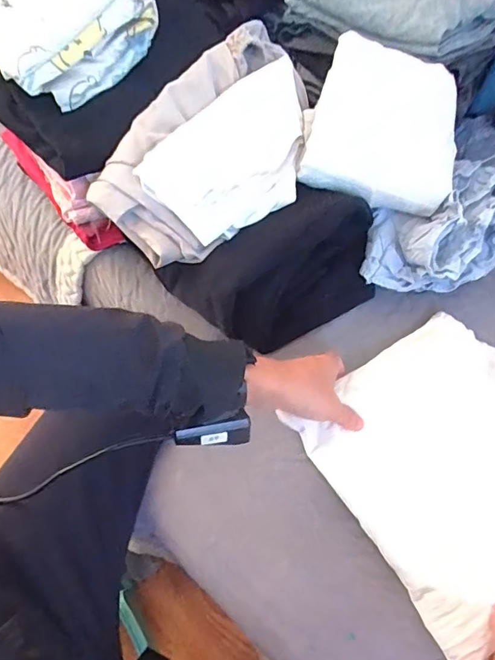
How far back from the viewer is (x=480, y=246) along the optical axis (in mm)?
508

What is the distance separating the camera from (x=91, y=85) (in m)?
0.56

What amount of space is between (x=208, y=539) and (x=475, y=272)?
41.4 cm

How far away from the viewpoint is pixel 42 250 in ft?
2.35

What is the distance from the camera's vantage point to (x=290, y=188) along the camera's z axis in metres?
0.54

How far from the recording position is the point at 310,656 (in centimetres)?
42.5

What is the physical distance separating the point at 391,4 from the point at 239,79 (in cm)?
19.3

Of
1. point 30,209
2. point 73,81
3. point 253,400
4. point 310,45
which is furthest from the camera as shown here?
point 30,209

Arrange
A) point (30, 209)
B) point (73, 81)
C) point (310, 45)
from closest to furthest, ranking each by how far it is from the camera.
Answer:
point (73, 81) → point (310, 45) → point (30, 209)

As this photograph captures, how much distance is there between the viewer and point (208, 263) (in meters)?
0.53

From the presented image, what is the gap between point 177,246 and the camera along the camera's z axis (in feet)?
1.71

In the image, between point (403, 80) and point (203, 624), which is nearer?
point (403, 80)

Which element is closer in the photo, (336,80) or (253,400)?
(253,400)

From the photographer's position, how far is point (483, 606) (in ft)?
1.30

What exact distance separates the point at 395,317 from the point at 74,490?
0.43m

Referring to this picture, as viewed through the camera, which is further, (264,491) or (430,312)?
(430,312)

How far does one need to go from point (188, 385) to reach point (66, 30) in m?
0.41

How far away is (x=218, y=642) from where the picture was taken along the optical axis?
738 millimetres

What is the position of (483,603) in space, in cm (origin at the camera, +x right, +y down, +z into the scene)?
(21.6, 25.1, 39.8)

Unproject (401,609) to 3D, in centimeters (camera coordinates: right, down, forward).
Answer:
(15.0, 27.3, 42.5)

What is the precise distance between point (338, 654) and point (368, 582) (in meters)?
0.07

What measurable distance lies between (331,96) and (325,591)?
20.90 inches

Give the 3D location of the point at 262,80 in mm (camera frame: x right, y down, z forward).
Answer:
(17, -267, 543)
